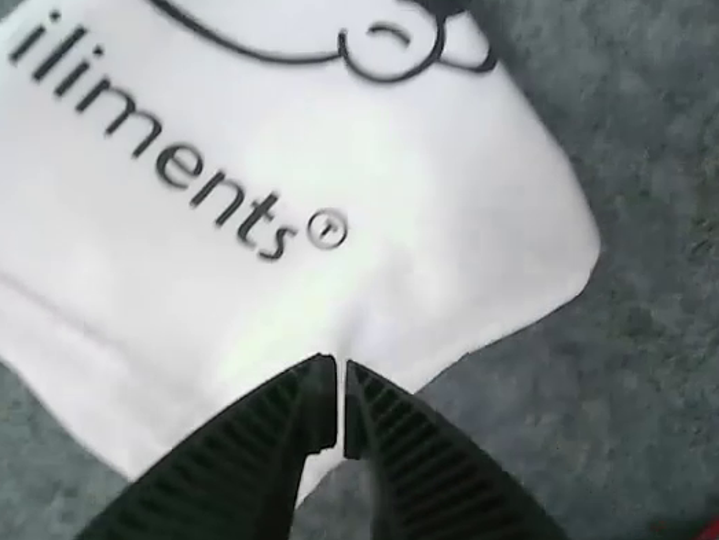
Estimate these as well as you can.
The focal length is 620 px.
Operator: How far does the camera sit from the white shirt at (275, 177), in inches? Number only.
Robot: 7.2
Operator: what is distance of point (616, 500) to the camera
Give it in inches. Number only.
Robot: 9.1
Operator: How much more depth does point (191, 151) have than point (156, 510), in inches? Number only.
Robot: 3.9
